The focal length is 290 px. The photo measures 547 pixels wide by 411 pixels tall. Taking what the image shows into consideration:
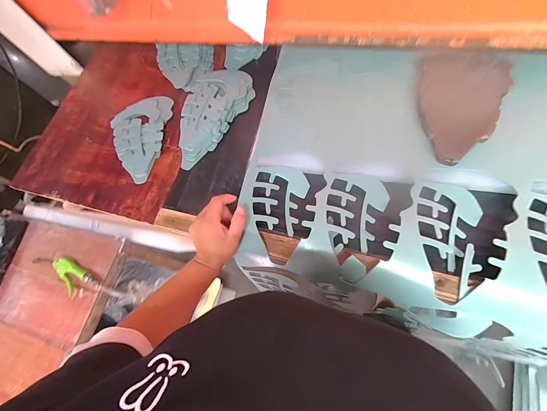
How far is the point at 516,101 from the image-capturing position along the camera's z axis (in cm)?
46.9

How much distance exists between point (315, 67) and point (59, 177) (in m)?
0.595

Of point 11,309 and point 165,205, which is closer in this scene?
point 165,205

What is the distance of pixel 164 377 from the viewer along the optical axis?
19.3cm

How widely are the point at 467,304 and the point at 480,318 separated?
0.078ft

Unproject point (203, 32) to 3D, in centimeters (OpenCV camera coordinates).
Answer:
(-14.0, -34.5, 57.0)

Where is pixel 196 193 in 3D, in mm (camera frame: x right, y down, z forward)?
(-141, -22, 535)

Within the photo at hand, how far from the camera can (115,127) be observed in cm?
65.1

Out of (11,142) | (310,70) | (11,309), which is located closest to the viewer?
(310,70)

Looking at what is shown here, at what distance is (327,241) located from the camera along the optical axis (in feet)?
1.365

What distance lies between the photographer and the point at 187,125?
1.906ft

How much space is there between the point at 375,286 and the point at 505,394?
3.295ft

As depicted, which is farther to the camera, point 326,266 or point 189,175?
point 189,175

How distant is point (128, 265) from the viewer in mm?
1329

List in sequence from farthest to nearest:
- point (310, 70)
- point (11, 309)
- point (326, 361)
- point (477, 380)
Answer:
point (477, 380) → point (11, 309) → point (310, 70) → point (326, 361)

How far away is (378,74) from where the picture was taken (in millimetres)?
494

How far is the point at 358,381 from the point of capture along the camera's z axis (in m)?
0.209

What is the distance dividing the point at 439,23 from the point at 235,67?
1.268 ft

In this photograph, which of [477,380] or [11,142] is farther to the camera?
[11,142]

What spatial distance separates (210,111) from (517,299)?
1.849 feet

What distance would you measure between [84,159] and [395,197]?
64.8 centimetres

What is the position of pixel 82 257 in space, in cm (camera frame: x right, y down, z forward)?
(-56.0, 15.1, 85.7)

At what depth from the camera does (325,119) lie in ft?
1.612
